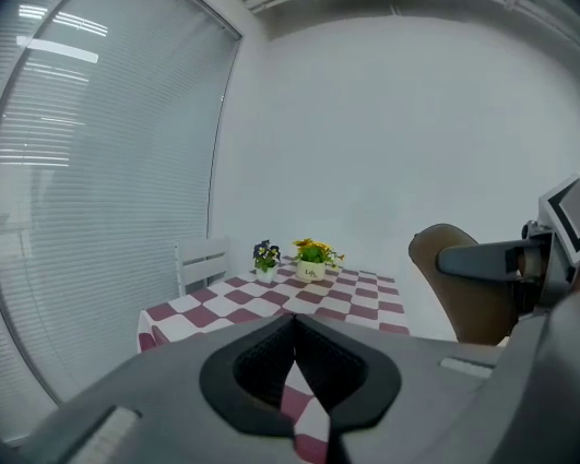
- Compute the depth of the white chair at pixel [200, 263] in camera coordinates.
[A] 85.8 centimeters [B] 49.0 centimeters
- A
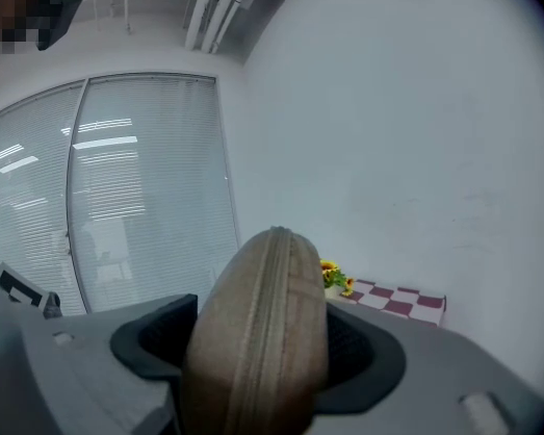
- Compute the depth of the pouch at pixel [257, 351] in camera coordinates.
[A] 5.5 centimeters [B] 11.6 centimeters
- A
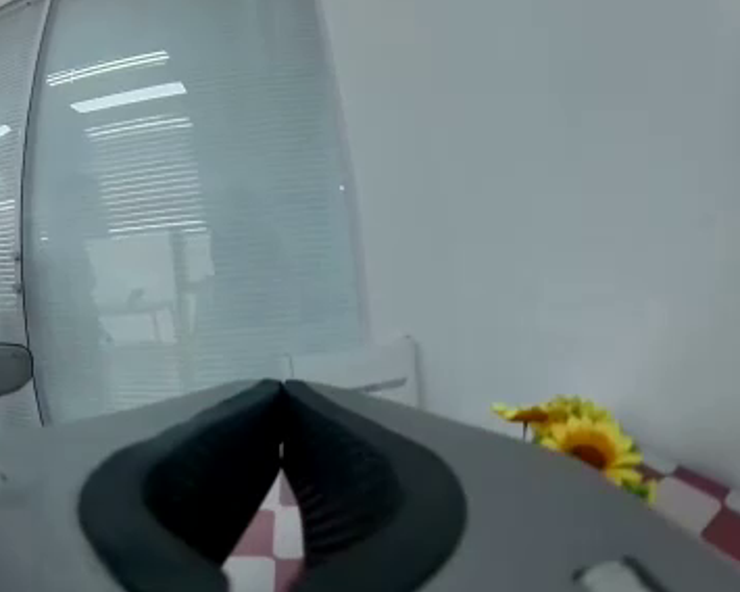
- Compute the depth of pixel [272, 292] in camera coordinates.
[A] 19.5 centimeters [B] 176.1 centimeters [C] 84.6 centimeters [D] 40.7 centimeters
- C
